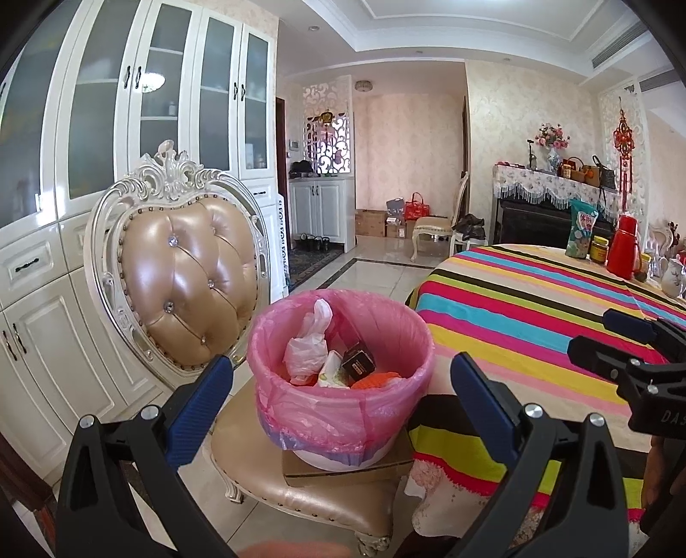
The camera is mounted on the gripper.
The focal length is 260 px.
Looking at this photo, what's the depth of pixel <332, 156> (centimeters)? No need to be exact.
330 centimeters.

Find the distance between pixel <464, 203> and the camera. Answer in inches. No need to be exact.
113 inches.

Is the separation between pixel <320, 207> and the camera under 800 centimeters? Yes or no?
Yes.

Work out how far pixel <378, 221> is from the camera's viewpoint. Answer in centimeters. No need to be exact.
411 centimeters.

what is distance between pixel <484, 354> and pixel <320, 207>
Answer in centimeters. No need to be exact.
322 centimeters.

